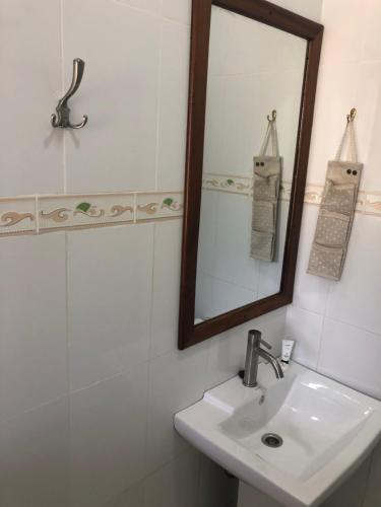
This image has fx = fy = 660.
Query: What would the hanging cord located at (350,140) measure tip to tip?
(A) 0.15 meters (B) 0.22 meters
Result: A
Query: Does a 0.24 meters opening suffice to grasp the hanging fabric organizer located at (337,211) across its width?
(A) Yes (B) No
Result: A
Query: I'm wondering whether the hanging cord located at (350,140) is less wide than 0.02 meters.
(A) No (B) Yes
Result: A
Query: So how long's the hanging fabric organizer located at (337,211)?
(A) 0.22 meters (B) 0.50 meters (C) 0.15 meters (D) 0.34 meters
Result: B
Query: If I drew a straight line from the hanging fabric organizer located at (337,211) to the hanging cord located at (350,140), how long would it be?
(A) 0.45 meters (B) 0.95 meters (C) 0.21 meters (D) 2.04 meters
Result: C
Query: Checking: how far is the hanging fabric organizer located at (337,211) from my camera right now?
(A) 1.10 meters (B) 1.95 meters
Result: B
